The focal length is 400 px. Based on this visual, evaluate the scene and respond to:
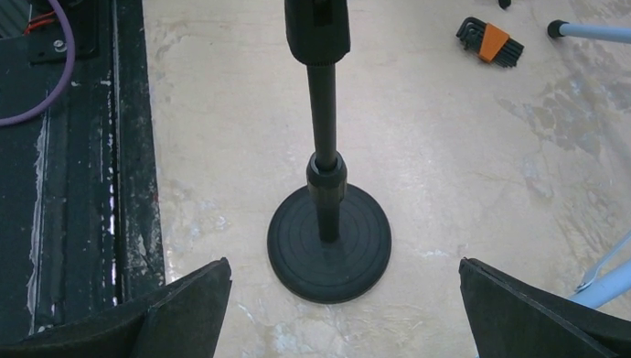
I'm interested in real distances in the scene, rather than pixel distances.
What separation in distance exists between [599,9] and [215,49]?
0.486 m

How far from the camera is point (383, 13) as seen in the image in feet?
1.579

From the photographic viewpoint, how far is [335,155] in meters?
0.217

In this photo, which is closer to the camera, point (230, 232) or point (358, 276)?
point (358, 276)

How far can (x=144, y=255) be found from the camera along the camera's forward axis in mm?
366

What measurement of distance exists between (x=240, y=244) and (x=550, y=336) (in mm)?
308

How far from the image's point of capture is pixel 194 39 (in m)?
0.474

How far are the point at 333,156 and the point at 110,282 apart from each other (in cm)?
25.0

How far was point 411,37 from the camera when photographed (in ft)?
1.520

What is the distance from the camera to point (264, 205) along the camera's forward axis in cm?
37.8

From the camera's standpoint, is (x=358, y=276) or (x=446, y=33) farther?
(x=446, y=33)

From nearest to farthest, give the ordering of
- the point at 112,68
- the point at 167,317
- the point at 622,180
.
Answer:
the point at 167,317 < the point at 622,180 < the point at 112,68

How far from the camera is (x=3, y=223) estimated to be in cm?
37.4

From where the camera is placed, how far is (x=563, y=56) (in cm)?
44.2

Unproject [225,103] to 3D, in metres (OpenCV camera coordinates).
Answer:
(-0.095, -0.081, 0.432)

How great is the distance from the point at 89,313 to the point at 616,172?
503 mm

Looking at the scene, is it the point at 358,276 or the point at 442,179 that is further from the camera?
the point at 442,179

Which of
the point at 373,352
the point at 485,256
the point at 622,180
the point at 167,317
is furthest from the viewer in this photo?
the point at 622,180

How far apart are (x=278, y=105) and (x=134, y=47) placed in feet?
0.637

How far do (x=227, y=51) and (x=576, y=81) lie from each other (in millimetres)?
403

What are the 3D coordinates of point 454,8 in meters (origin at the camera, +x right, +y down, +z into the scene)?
(0.176, -0.215, 0.481)

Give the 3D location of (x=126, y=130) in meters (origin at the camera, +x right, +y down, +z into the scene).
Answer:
(-0.195, -0.051, 0.428)

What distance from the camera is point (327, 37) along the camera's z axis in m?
0.124
